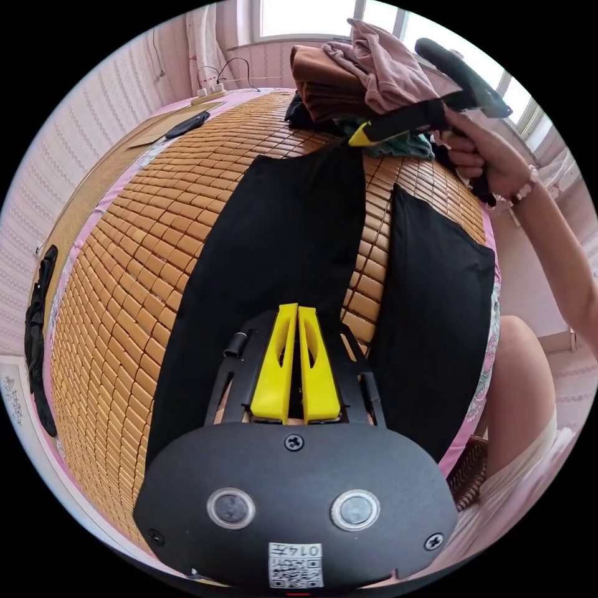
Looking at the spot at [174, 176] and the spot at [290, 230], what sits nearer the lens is the spot at [290, 230].
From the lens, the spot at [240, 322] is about 0.18 meters away.
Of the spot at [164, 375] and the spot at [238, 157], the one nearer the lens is the spot at [164, 375].
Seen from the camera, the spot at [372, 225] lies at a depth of 0.21 meters.
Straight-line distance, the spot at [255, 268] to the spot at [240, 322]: 0.06 meters.
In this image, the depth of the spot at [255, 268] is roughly 0.19 meters.
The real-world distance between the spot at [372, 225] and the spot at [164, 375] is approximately 0.32 meters.
